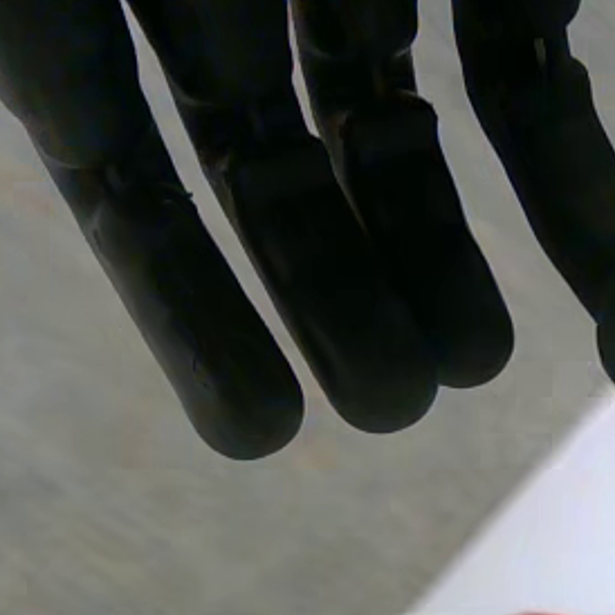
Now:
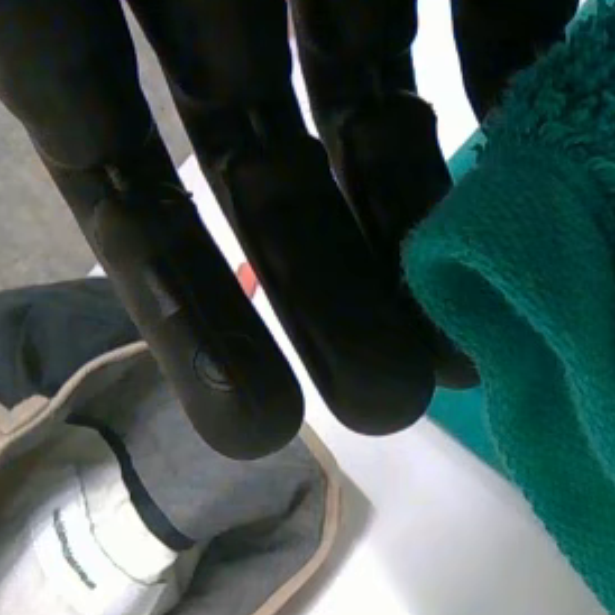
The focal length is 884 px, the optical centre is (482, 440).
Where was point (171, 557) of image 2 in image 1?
out of view
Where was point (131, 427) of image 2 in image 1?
out of view
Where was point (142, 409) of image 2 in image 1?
out of view
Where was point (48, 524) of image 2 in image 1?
out of view
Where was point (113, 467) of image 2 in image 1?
out of view
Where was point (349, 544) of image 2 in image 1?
out of view
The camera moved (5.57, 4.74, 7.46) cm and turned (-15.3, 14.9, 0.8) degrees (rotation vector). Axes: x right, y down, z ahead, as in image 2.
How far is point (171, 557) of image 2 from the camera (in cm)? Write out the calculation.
Match in image 1: out of view, so can't triangulate
Estimated depth ≈ 22.3 cm
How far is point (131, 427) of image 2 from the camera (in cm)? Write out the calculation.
Match in image 1: out of view, so can't triangulate
Estimated depth ≈ 25.6 cm
